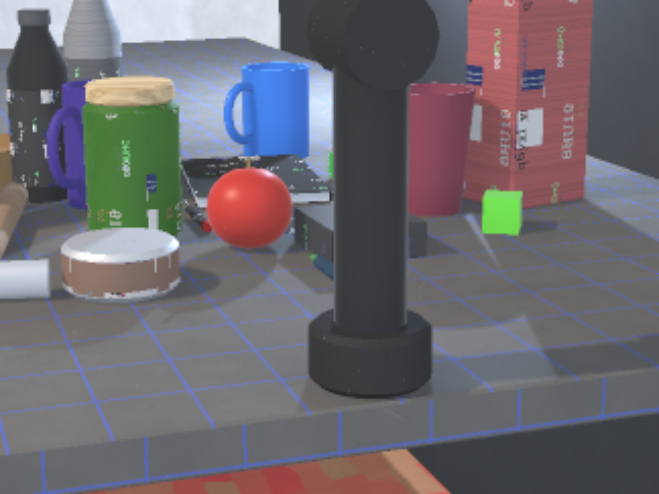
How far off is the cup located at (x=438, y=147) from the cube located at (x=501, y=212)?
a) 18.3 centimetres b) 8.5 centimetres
b
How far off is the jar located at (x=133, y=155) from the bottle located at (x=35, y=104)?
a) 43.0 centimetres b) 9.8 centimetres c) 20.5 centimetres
c
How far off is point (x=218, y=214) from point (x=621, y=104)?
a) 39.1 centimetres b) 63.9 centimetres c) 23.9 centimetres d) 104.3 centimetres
b
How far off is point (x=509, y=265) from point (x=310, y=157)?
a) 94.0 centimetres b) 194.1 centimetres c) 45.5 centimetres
c
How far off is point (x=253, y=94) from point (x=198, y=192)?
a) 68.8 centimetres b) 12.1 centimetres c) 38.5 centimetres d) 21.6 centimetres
d
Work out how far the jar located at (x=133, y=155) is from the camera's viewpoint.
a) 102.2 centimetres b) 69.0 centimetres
a
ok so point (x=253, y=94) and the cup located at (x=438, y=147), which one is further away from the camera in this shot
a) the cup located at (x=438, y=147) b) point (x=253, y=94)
b
